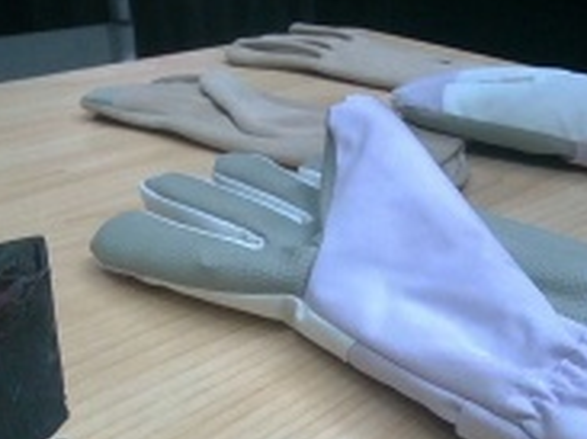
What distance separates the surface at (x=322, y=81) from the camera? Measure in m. 0.52 m.
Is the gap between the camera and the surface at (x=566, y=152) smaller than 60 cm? Yes.
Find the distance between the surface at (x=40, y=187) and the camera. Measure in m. 0.35 m.
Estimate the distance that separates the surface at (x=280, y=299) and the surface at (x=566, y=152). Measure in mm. 209 mm.
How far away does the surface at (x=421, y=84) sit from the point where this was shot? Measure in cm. 40 cm.
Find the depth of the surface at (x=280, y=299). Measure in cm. 23 cm.
